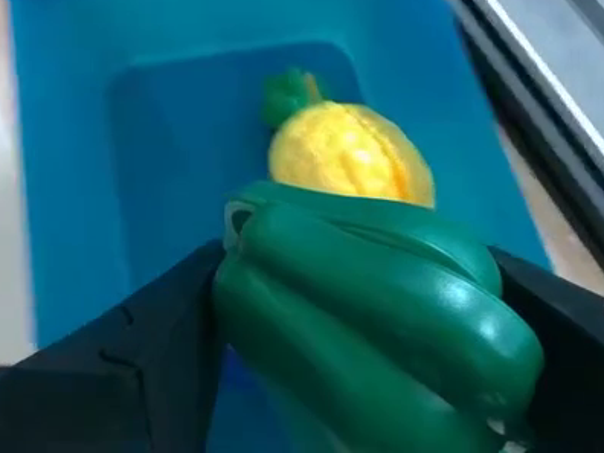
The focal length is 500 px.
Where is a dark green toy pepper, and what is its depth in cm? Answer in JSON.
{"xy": [368, 318], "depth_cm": 7.1}
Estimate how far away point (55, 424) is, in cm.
4.1
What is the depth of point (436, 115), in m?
0.165
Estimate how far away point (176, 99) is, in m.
0.201
